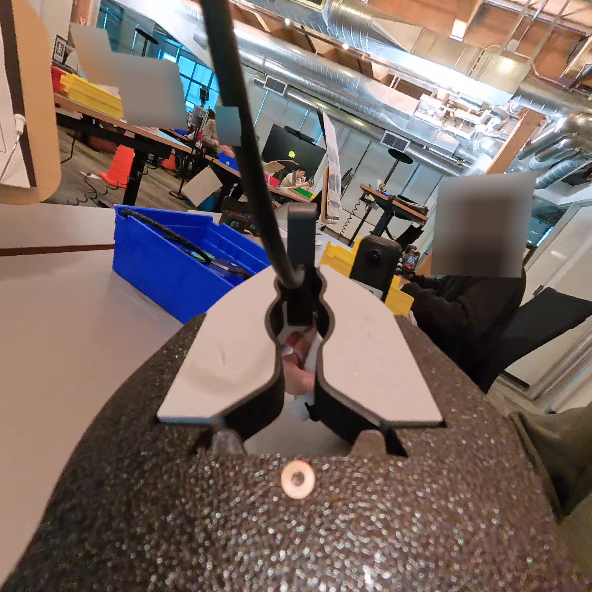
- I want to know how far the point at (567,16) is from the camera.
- approx. 2620 millimeters
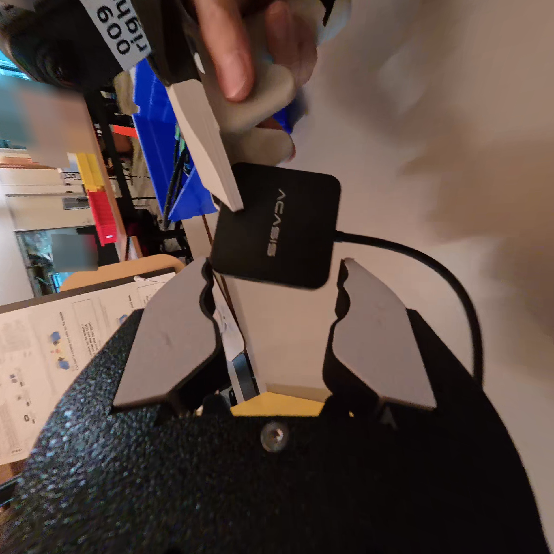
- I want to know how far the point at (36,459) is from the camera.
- approx. 49 millimeters
